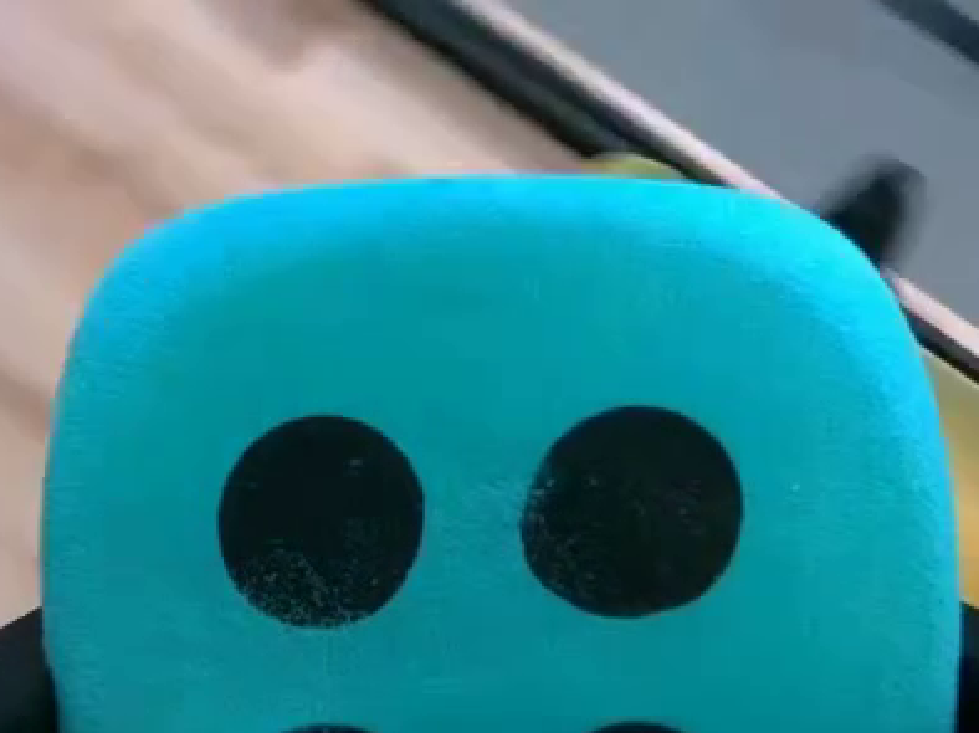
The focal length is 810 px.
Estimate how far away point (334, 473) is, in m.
0.067
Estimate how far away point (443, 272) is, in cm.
6.6
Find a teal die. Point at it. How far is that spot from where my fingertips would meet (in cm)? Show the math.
Where the fingertips would meet: at (498, 584), depth ≈ 10.9 cm
Teal die: at (495, 537), depth ≈ 6.7 cm
Forward = object depth − fingertip depth = 6.7 − 10.9 = -4.2 cm
Right of the fingertips ≈ -0.4 cm
Down from the fingertips ≈ -1.1 cm
Distance = √(forward² + right² + down²) = √((-4.2)² + (-0.4)² + (-1.1)²) = 4.4 cm
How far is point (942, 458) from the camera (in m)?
0.068
